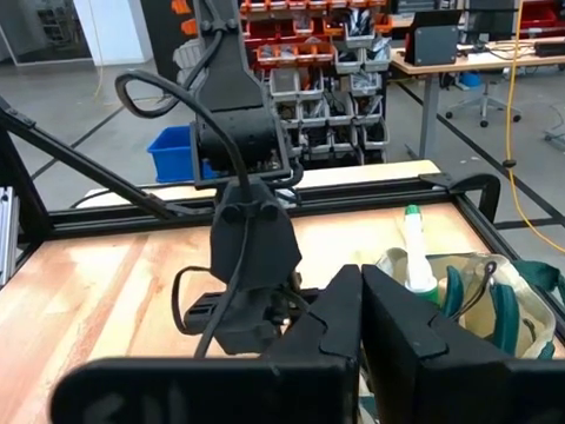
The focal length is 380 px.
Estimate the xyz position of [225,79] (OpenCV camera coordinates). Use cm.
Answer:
(-4.9, -11.7, 34.1)

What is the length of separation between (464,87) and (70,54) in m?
5.572

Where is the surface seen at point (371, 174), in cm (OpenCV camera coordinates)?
(18.5, -7.7, 77.1)

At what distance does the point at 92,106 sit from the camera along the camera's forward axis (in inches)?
183.11

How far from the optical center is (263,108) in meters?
0.333

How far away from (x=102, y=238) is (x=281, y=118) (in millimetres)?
1723

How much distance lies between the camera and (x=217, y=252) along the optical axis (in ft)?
0.879

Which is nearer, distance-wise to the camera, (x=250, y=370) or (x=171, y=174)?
(x=250, y=370)

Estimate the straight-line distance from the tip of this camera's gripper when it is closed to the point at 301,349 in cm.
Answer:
5.1

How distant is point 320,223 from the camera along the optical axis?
0.649 metres

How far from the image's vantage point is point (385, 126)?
2.283 meters

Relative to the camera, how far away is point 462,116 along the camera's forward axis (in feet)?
11.727

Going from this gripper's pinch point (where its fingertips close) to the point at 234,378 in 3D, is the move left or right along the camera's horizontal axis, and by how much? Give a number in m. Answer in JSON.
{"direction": "left", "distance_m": 0.026}

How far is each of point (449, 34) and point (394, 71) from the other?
364mm

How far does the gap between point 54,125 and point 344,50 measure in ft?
10.998

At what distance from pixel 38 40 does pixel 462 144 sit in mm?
6059

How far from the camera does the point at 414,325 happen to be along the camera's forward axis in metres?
0.066

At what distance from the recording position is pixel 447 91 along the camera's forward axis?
13.822ft

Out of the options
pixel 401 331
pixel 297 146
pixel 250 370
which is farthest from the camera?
pixel 297 146

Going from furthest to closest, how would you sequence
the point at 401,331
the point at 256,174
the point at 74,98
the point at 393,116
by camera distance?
the point at 74,98 > the point at 393,116 > the point at 256,174 > the point at 401,331

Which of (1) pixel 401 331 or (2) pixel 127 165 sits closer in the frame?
(1) pixel 401 331

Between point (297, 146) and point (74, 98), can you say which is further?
point (74, 98)

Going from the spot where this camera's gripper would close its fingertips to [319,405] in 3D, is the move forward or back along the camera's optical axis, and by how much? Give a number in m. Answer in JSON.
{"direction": "back", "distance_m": 0.072}

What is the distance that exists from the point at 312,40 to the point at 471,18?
1.835m

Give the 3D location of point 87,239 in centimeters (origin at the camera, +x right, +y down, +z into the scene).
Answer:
(-33.4, 4.8, 68.7)

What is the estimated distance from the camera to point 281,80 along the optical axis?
2.210m

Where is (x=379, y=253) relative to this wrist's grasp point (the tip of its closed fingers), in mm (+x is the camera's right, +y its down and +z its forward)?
(125, 44, 452)
